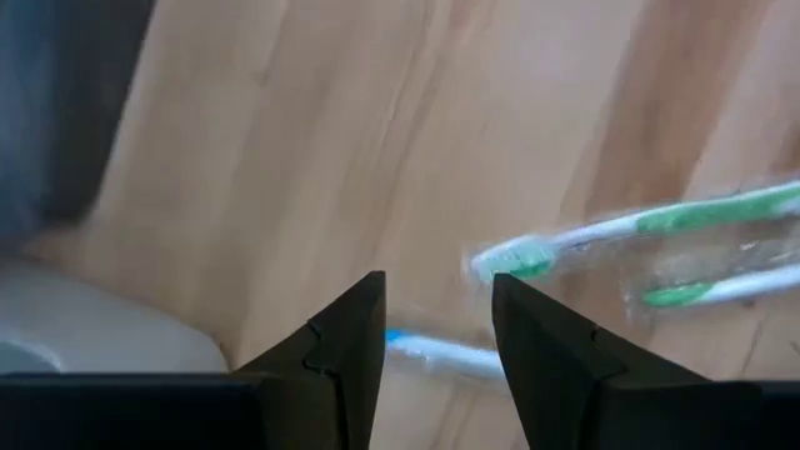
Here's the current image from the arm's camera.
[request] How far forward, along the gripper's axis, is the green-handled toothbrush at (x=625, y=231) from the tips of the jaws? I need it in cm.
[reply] 5.8 cm
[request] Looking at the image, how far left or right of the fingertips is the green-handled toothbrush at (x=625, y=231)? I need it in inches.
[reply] right by 3.2 in
